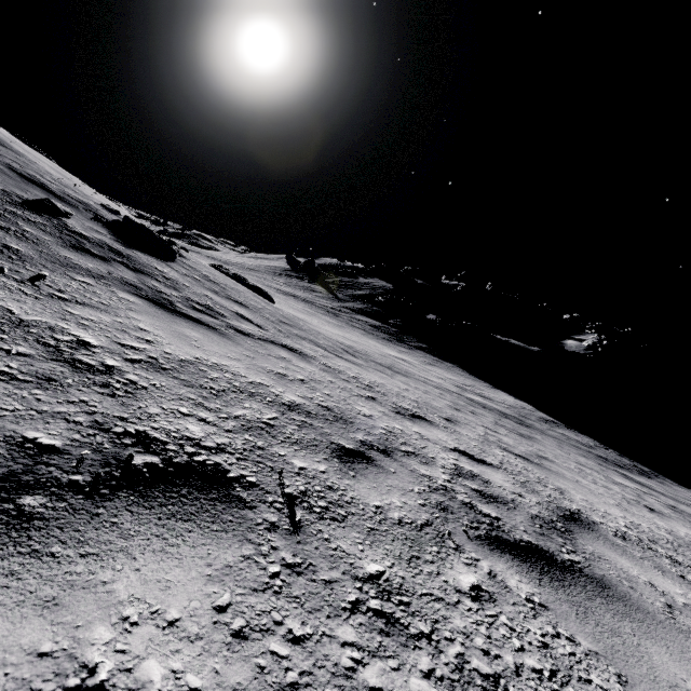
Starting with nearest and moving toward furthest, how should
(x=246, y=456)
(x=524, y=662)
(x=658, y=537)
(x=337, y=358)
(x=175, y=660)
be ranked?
(x=175, y=660) → (x=524, y=662) → (x=246, y=456) → (x=658, y=537) → (x=337, y=358)

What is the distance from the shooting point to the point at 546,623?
66.1 inches

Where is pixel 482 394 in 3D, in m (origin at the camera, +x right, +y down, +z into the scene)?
(8.30, 2.98, 20.98)

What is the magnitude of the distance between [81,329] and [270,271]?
1890 inches

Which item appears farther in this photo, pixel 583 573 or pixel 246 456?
pixel 583 573

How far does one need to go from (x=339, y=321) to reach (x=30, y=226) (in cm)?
2434

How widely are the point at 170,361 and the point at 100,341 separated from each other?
17.4 inches

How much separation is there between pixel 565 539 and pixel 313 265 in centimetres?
5852

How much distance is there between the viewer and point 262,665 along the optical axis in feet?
3.08

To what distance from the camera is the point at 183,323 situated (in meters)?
3.77

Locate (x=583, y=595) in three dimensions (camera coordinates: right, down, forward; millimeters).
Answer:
(1456, 1529, 2113)

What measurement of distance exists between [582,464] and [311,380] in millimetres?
9224

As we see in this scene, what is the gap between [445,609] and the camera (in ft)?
4.79

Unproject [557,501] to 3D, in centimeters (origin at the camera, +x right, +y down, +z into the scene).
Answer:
(247, 182, 402)

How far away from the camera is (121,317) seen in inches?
116

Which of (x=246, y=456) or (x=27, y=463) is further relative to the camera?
(x=246, y=456)

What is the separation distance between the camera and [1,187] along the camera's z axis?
4.51m

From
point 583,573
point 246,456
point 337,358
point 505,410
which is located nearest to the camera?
point 246,456

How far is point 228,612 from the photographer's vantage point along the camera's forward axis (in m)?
1.03

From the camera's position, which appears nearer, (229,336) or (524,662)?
(524,662)

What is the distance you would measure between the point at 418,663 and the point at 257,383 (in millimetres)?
2241

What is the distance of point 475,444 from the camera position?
525 cm

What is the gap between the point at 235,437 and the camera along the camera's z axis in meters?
1.99
